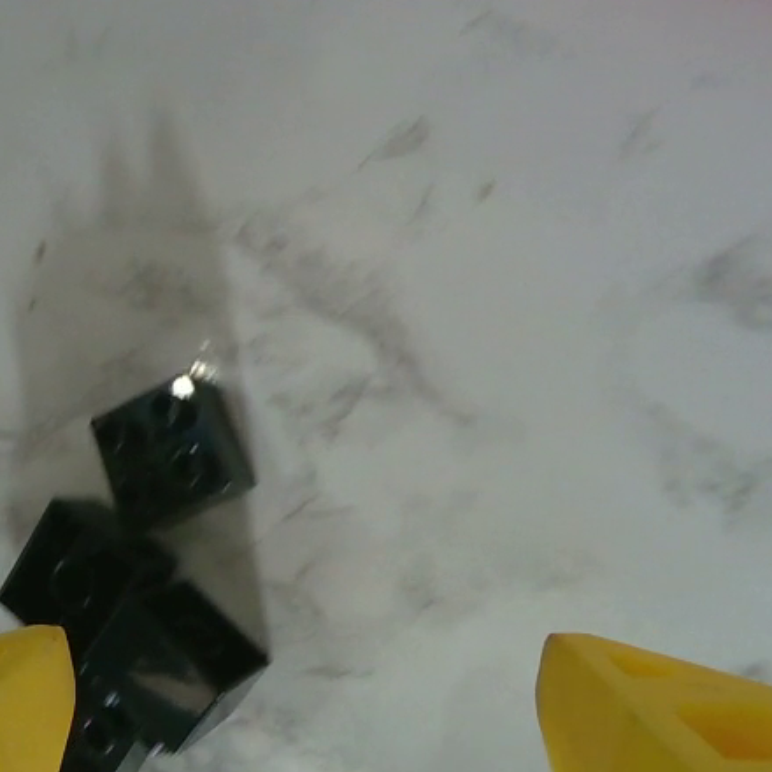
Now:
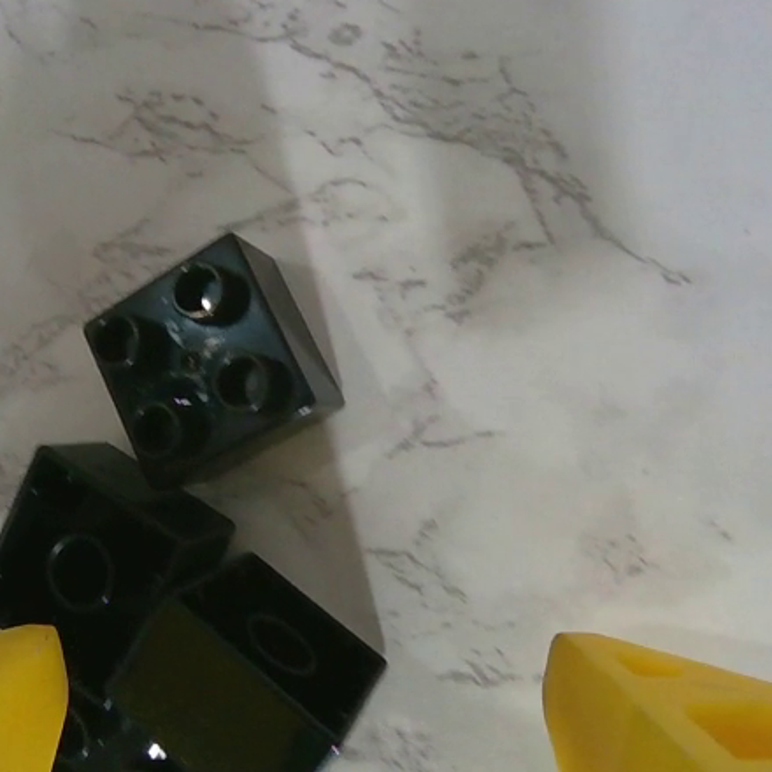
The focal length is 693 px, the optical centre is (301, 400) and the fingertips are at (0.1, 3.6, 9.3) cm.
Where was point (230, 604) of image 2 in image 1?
[169, 610]
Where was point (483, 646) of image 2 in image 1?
[333, 651]
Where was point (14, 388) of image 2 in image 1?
[35, 455]
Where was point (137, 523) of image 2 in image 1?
[112, 554]
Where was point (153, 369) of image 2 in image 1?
[133, 452]
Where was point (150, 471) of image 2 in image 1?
[124, 520]
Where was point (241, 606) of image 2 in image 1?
[176, 611]
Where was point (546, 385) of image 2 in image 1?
[383, 481]
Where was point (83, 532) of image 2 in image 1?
[76, 558]
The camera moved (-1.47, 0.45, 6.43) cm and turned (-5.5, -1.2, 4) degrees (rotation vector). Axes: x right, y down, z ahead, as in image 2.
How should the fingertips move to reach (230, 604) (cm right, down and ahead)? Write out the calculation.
Same point in image 1: (169, 610)
Lens distortion: small
Without the rotation = (169, 610) rotated by (5.5, 1.2, -4) degrees = (199, 547)
Disparity in y = 547 − 604 = -57 px
Pixels from centre = 547 − 400 = 147 px
Depth = (focal length × move down − pixels from centre × move ahead) ÷ disparity = (693 × 0.45 − 147 × 6.43) ÷ (-57) = (311.85 − 945.21) ÷ (-57) = -633.36 ÷ (-57) = 11.1 cm
Right of the camera = (x − centre x) × depth ÷ focal length = (230 − 301) × 11.1 ÷ 693 = -1.1 cm
Down from the camera = (y − centre y) × depth ÷ focal length = (604 − 400) × 11.1 ÷ 693 = 3.3 cm
From the fingertips = (right, down, depth) − fingertips = (-1.1, 3.3, 11.1) − (0.1, 3.6, 9.3) = (-1.2, -0.3, 1.8) cm
Would closing now pinch that exact spot? no
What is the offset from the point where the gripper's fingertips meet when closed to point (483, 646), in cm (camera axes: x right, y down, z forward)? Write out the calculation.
Same point in image 1: (333, 651)
Lens distortion: small
Without the rotation = (333, 651) rotated by (5.5, 1.2, -4) degrees = (361, 575)
Disparity in x = 361 − 483 = -122 px
Pixels from centre = 361 − 301 = 60 px
Depth = (focal length × move right − pixels from centre × move ahead) ÷ disparity = (693 × (-1.47) − 60 × 6.43) ÷ (-122) = (-1018.71 − 385.8) ÷ (-122) = -1404.51 ÷ (-122) = 11.5 cm
Right of the camera = (x − centre x) × depth ÷ focal length = (483 − 301) × 11.5 ÷ 693 = 3.0 cm
Down from the camera = (y − centre y) × depth ÷ focal length = (646 − 400) × 11.5 ÷ 693 = 4.1 cm
From the fingertips = (right, down, depth) − fingertips = (3.0, 4.1, 11.5) − (0.1, 3.6, 9.3) = (2.9, 0.5, 2.2) cm
Would closing now pinch that exact spot? no
